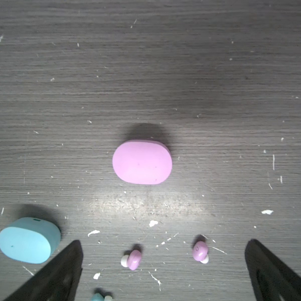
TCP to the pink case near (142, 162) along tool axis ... 3.0 in.
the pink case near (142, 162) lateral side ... Left.
